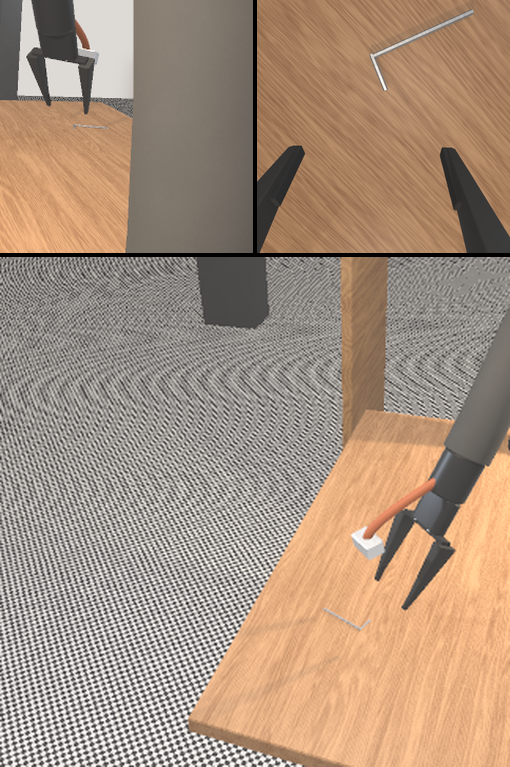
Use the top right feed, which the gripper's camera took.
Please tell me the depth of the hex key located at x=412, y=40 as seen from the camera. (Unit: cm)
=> 12.4cm
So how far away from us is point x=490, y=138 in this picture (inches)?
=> 5.3in
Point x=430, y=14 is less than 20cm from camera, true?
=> Yes
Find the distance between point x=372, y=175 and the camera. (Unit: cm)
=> 14.7cm
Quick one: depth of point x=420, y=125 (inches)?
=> 5.4in
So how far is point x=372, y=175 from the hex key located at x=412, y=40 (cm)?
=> 10.6cm
